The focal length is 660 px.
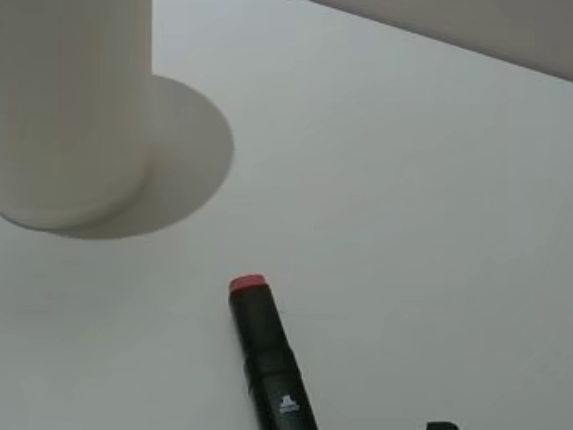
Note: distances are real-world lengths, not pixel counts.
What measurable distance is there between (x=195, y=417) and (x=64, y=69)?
0.108 metres

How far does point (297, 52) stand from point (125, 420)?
0.193m

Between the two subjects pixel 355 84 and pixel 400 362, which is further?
pixel 355 84

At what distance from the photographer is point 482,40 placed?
32.8 cm

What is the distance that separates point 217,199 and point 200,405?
3.31 inches

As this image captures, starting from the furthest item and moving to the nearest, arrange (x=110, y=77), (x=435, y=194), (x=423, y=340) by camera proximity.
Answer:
(x=435, y=194), (x=423, y=340), (x=110, y=77)

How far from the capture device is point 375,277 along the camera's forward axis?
9.26 inches

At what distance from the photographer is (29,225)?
23.9 centimetres

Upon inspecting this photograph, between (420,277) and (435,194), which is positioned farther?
(435,194)

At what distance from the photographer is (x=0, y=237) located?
0.238 metres

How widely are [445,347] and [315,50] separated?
0.164 meters

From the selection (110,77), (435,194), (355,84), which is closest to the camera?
(110,77)

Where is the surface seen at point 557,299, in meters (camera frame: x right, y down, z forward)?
(0.098, 0.031, 0.234)

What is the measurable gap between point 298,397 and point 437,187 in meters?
0.118

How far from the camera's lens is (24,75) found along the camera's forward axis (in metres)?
0.180

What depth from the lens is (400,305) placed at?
0.748 feet

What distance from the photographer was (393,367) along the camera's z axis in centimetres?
21.2

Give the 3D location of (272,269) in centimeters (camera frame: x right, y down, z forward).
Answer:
(-0.5, 2.0, 23.5)

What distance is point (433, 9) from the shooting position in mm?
327

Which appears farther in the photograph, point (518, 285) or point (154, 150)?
point (154, 150)

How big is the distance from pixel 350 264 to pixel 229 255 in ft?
0.145

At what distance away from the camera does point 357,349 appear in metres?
0.216

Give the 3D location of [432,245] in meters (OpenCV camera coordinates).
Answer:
(0.055, 0.012, 0.246)
